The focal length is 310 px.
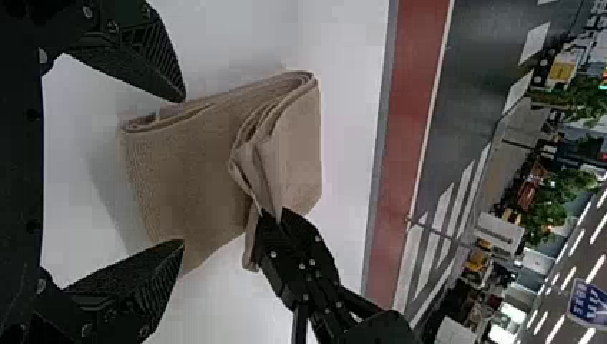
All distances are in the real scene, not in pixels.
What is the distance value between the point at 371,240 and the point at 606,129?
7.86m

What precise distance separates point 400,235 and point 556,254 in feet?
24.90

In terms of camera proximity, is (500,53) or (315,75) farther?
(500,53)

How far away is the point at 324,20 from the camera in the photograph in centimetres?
38.5

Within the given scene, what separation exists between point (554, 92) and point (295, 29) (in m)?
9.03

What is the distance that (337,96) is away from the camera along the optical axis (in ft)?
1.50

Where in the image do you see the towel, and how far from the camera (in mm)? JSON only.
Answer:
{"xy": [192, 172], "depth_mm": 294}

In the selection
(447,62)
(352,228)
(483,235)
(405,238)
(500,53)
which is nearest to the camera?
(352,228)

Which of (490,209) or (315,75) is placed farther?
(490,209)

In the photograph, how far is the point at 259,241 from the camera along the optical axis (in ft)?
0.91

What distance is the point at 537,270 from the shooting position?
8.35 metres

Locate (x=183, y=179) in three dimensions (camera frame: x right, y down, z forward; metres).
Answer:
(-0.113, 0.009, 0.291)

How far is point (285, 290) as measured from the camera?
246mm

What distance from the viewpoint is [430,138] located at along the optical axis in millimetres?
3193

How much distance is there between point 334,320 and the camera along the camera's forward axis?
231mm

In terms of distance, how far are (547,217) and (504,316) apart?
284.2 centimetres

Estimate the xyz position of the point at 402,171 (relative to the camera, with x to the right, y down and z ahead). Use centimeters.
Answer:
(93.8, 0.6, 292.7)

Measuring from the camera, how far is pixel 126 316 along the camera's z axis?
0.13 metres
